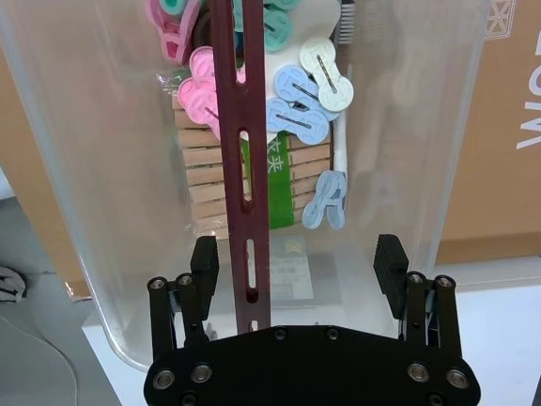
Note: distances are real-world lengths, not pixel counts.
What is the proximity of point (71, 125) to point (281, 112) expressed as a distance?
137 mm

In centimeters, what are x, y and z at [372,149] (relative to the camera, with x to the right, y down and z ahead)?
(8.9, -4.6, 32.3)

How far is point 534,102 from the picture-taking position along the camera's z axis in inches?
11.96

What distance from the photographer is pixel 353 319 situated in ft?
0.864

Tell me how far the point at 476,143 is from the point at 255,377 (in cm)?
30.4

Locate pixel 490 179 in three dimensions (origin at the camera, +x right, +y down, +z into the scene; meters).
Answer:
(0.205, -0.021, 0.340)

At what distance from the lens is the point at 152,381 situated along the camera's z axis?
0.107 meters

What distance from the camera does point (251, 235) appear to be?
16.3 cm

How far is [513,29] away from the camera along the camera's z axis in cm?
27.7

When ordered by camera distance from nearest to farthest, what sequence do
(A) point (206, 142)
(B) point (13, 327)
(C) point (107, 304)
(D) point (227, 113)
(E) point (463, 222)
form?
1. (D) point (227, 113)
2. (C) point (107, 304)
3. (A) point (206, 142)
4. (E) point (463, 222)
5. (B) point (13, 327)

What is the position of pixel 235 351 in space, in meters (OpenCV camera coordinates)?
(-0.011, 0.047, 0.116)

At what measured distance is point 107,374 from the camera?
431 millimetres

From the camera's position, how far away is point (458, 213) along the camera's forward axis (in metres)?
0.360

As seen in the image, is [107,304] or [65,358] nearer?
[107,304]

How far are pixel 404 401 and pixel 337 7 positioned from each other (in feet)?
0.782

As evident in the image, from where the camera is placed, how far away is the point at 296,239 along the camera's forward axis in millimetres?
339

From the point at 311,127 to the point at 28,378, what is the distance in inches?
58.25

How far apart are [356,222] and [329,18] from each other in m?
0.190

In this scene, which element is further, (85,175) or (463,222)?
(463,222)

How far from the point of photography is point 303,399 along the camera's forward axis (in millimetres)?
100

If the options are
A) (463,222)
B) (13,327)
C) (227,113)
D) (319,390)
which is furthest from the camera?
(13,327)

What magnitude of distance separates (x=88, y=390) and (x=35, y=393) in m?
0.196

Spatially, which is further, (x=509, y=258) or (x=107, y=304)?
(x=509, y=258)
